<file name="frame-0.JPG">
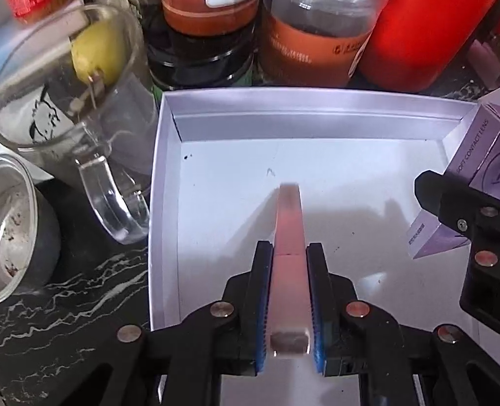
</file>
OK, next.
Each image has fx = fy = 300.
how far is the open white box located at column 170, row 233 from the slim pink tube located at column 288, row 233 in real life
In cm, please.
About 7.9 centimetres.
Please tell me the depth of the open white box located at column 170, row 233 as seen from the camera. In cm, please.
About 17.4 centimetres.
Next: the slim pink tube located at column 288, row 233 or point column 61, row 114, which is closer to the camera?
The slim pink tube located at column 288, row 233.
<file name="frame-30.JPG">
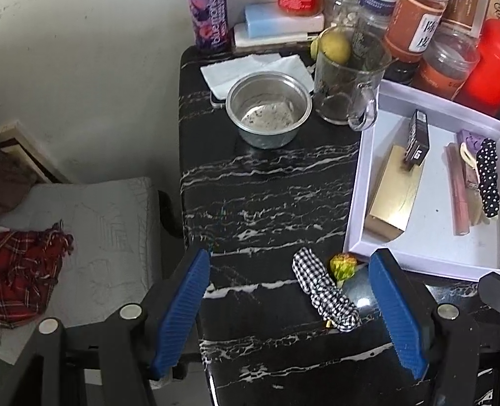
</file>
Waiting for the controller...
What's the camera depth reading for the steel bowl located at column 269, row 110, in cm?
About 38.7 centimetres.
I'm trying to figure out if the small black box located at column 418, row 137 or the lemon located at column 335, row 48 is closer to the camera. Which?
The small black box.
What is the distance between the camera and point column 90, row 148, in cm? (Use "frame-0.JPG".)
About 11.2 centimetres.
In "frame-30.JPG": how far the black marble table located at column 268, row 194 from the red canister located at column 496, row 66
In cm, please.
About 36.5 centimetres.
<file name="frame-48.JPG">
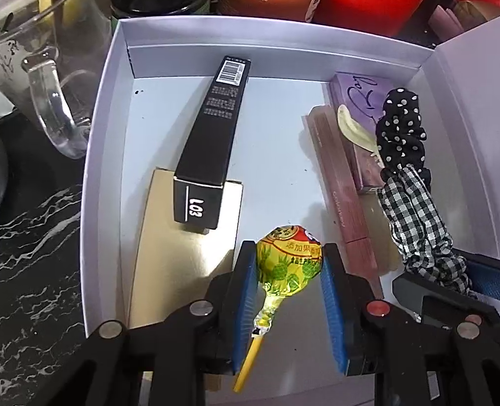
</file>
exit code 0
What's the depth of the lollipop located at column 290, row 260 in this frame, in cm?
About 10.5 centimetres.
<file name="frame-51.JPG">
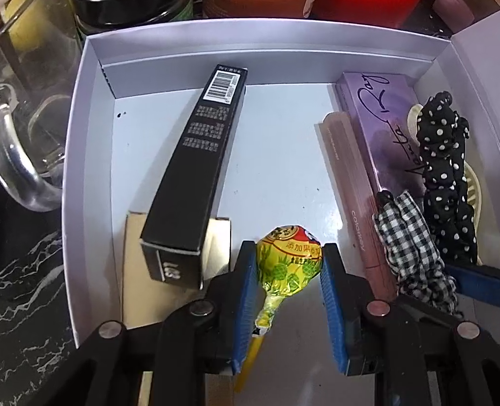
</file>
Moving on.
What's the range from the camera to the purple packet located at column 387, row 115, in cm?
About 16.6 centimetres.
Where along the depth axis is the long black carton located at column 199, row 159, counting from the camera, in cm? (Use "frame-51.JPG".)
About 10.4 centimetres.
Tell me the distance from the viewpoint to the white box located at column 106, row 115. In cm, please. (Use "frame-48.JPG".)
About 14.0 centimetres.
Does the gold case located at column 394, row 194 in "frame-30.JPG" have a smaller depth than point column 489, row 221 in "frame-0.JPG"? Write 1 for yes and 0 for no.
0
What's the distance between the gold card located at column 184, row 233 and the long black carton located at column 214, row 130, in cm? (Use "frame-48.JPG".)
About 4.8 centimetres.
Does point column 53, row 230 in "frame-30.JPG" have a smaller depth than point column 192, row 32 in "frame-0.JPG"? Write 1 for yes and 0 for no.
0
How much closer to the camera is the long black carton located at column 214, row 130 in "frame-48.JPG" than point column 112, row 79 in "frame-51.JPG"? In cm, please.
2.6 centimetres.
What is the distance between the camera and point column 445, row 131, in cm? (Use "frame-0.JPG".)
About 20.3 centimetres.
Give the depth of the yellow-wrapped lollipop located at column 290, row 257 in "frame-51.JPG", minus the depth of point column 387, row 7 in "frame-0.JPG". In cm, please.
-5.7 centimetres.
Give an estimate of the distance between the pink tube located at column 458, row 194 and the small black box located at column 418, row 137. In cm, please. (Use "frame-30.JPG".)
About 10.7 centimetres.
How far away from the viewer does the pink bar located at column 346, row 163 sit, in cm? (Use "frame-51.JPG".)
About 16.3 centimetres.
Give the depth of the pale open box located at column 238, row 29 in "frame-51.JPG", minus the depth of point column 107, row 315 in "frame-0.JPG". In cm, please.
-4.6 centimetres.
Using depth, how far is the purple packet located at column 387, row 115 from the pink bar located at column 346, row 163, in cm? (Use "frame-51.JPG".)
About 4.3 centimetres.
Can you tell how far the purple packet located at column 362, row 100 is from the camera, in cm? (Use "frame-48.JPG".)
About 19.3 centimetres.
